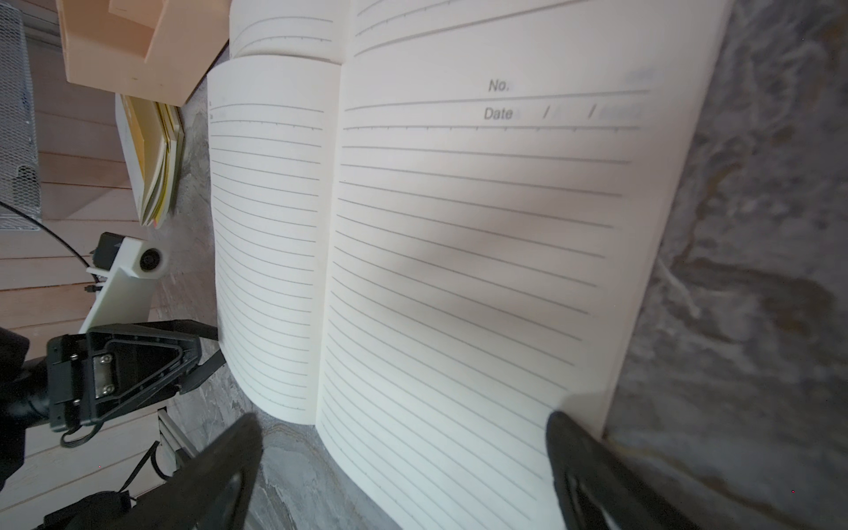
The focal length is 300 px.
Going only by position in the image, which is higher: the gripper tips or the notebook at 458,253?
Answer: the notebook at 458,253
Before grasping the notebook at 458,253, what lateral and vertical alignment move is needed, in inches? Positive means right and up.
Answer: 0.8, 1.5
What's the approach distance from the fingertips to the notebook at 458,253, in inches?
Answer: 1.7
